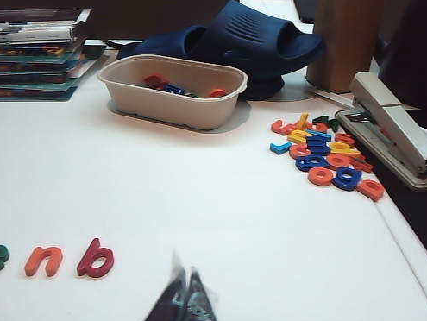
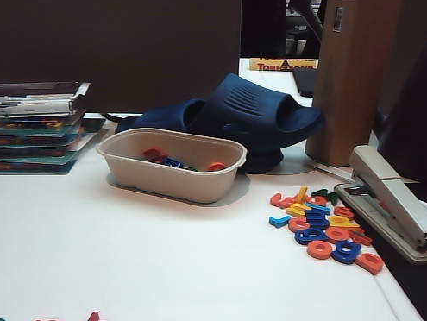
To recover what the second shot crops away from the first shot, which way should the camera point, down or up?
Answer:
down
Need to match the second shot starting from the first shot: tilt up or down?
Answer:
up
